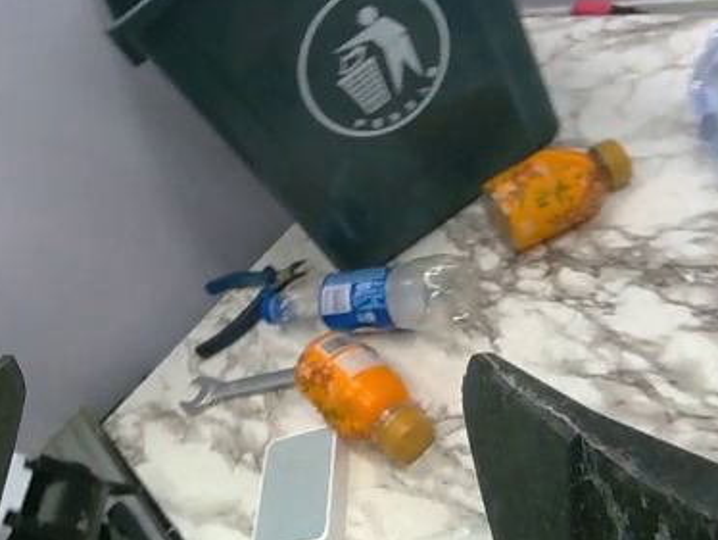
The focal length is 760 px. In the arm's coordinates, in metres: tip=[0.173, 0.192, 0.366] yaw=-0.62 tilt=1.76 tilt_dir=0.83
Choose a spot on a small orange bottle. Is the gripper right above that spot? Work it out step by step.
Small orange bottle: pixel (346, 379)
Where the gripper would land: below the image
Offset right in the image ≈ -0.117 m
Offset up in the image ≈ 0.310 m
Image right, in the arm's axes = (cos(yaw), sin(yaw)) = (cos(-0.62), sin(-0.62)) = (0.814, -0.581)
Image up, in the arm's axes = (-sin(yaw), cos(yaw)) = (0.581, 0.814)
Move = offset right × image right + offset up × image up = -0.117 × (0.814, -0.581) + 0.310 × (0.581, 0.814) = (0.085, 0.320) m
New position = tip + move = (0.173, 0.192) + (0.085, 0.320) = (0.258, 0.512) m
Distance to move = √(0.085² + 0.320²) = 0.331 m
Lined up (within 0.02 m)? 0.331 ≥ 0.02, so no
